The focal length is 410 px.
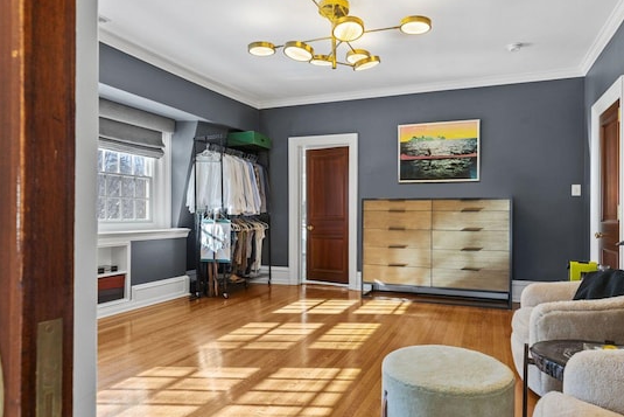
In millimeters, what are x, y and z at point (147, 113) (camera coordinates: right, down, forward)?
(-1831, -1052, 4682)

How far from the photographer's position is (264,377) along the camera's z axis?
8.51ft

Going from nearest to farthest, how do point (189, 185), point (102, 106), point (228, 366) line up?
1. point (228, 366)
2. point (102, 106)
3. point (189, 185)

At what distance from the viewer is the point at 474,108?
488 cm

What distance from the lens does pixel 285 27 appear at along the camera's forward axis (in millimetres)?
3595

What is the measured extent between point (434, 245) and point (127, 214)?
352cm

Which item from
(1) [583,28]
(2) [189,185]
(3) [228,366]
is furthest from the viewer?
(2) [189,185]

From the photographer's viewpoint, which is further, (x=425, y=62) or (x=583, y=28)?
(x=425, y=62)

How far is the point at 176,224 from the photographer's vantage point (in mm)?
5153

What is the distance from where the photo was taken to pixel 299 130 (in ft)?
19.2

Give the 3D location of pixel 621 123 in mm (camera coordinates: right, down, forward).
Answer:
(2347, -646, 2984)

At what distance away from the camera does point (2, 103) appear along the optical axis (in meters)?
0.36

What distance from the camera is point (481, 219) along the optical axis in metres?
4.43

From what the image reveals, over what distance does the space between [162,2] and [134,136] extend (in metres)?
1.76

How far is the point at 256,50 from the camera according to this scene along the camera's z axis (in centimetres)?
352

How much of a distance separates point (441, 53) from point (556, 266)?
107 inches

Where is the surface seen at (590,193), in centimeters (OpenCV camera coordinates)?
(288, -16, 405)

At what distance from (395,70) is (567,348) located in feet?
11.7

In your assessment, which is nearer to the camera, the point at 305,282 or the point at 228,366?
the point at 228,366

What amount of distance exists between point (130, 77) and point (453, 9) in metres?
2.96

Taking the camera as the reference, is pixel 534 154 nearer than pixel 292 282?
Yes

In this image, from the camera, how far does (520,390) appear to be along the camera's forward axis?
2.34 meters

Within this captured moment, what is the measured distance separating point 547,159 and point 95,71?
5027 millimetres
